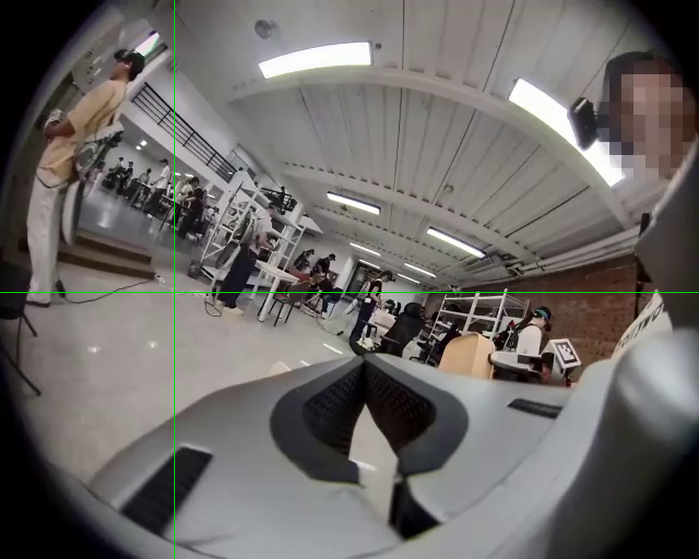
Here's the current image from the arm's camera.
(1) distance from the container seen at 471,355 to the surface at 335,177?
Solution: 3.33 metres
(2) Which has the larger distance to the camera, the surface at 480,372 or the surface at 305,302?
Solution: the surface at 305,302
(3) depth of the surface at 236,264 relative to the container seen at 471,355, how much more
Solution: 1.54 metres
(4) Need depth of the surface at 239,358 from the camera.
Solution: 1.15 metres
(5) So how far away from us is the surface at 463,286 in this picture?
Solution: 4.65 metres
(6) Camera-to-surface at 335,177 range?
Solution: 2.84 metres
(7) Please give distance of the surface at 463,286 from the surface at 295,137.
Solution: 5.61 metres
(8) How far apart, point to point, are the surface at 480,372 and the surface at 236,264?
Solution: 2.44 metres
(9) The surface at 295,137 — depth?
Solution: 2.11 metres
